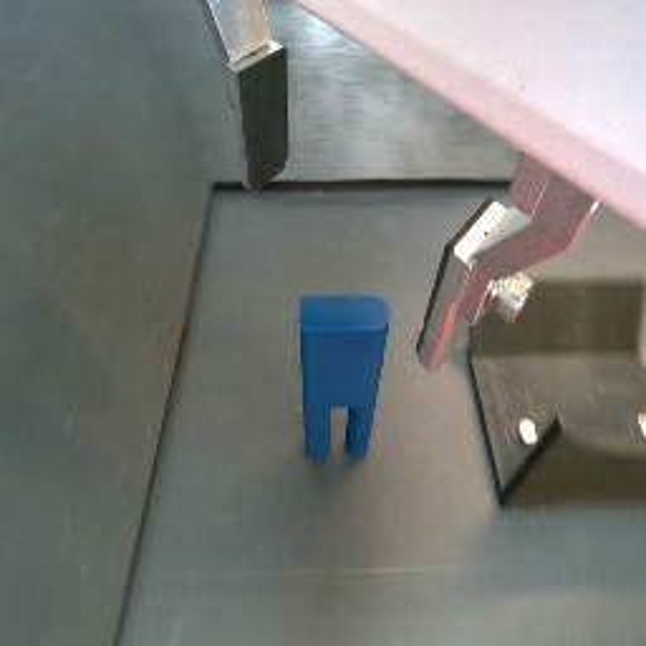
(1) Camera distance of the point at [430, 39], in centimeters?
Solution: I'd estimate 7.6 centimeters.
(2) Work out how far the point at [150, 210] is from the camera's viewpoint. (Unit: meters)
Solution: The camera is 0.295 meters from the point at [150, 210].
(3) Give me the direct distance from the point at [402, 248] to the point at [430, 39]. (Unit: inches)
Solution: Straight line: 10.3 inches.
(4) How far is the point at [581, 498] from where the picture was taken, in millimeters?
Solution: It's about 223 millimeters away.
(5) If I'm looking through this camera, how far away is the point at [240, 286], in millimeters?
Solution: Depth: 315 millimeters.
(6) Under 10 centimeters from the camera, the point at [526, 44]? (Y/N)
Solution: Y
